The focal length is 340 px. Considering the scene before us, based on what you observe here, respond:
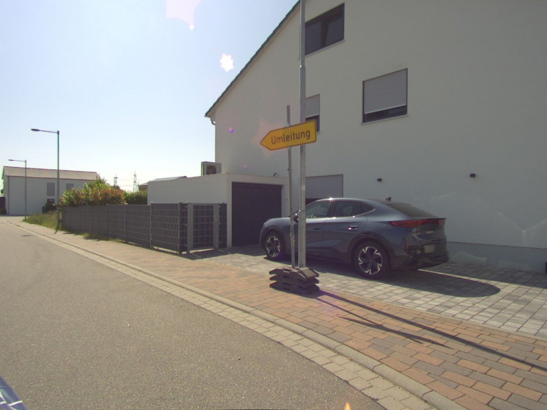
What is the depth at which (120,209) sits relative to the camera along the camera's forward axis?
534 inches

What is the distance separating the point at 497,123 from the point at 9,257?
13756 mm

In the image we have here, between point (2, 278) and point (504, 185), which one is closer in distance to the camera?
point (2, 278)

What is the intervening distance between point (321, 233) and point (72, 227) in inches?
711

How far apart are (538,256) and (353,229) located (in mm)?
4413

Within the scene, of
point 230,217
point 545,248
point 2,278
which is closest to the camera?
point 2,278

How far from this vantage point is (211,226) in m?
10.6

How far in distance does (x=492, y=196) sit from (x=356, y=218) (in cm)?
386

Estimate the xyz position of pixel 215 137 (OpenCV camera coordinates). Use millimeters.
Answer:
(-2868, -3200, 16564)

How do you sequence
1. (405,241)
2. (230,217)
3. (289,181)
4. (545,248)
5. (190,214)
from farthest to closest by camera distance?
(289,181) → (230,217) → (190,214) → (545,248) → (405,241)

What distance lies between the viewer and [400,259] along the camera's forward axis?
6262 mm

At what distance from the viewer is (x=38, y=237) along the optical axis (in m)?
16.9

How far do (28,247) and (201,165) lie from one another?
7.25 meters

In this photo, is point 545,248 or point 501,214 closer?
point 545,248

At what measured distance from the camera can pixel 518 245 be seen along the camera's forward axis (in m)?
8.14

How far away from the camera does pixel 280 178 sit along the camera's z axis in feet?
42.0

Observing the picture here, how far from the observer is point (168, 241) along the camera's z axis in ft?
34.0

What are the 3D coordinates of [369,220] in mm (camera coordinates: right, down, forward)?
(1877, 292, 6787)

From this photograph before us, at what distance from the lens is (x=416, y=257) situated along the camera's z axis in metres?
6.27

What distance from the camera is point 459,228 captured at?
8.97 meters

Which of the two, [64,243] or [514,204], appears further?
[64,243]

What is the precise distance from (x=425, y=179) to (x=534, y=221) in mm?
2576

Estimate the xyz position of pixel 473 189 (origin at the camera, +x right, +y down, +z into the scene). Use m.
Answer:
(4.99, -0.37, 8.76)
